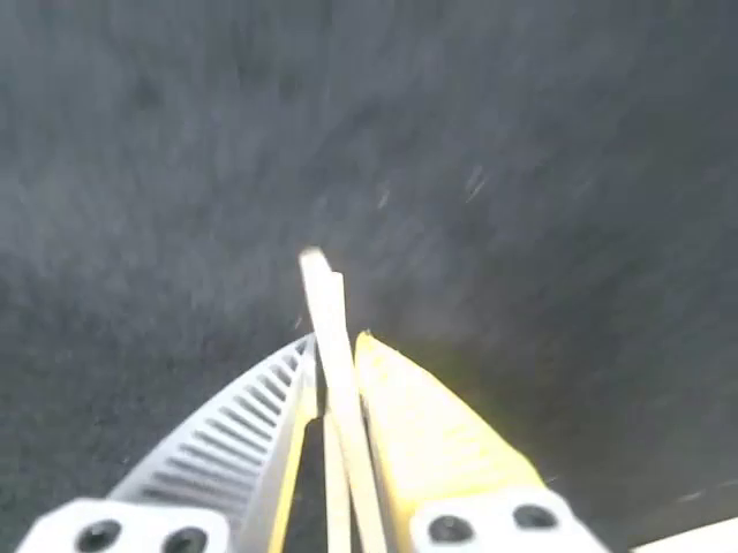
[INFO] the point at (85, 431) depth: 158 millimetres
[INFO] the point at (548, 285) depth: 168 millimetres
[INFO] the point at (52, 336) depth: 154 millimetres
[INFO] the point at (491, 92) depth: 158 millimetres
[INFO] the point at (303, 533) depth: 172 millimetres
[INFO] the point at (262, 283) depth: 157 millimetres
